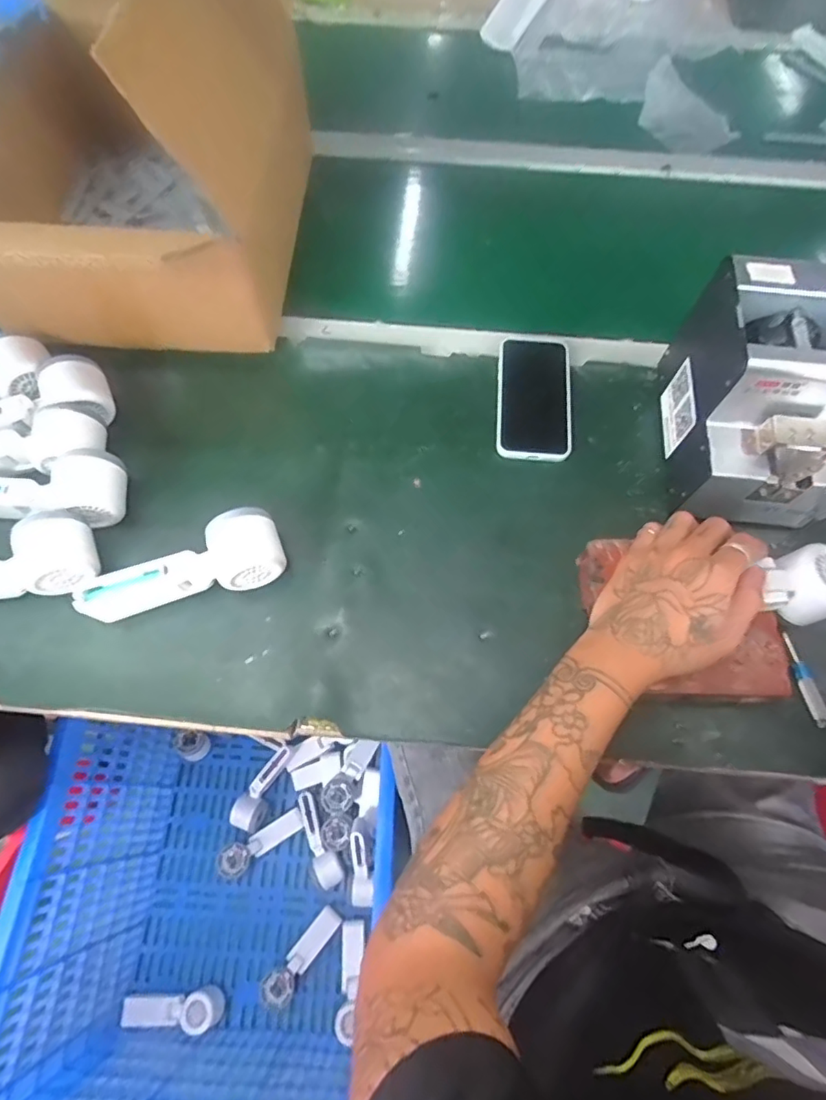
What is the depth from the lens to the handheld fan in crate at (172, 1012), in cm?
91.9
